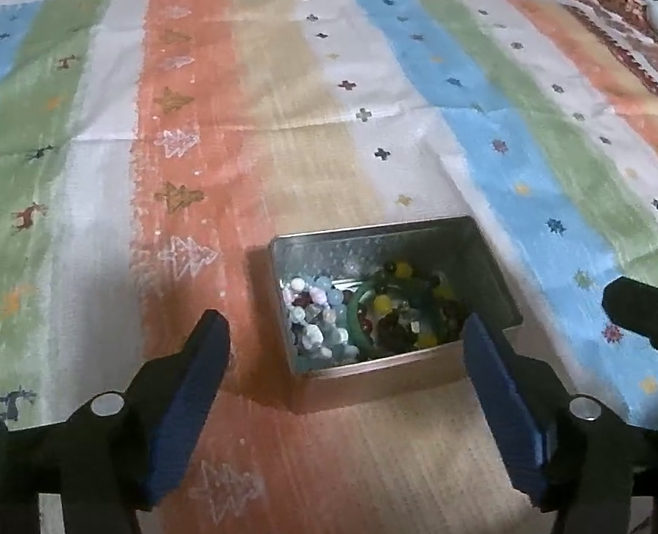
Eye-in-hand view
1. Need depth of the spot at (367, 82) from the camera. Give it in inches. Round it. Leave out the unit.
19
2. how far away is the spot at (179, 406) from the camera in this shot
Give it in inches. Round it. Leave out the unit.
3
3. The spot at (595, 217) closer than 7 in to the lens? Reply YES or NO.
NO
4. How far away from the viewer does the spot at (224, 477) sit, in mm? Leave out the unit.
239
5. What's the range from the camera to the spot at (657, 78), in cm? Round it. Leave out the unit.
68
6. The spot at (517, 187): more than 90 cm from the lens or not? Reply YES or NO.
NO
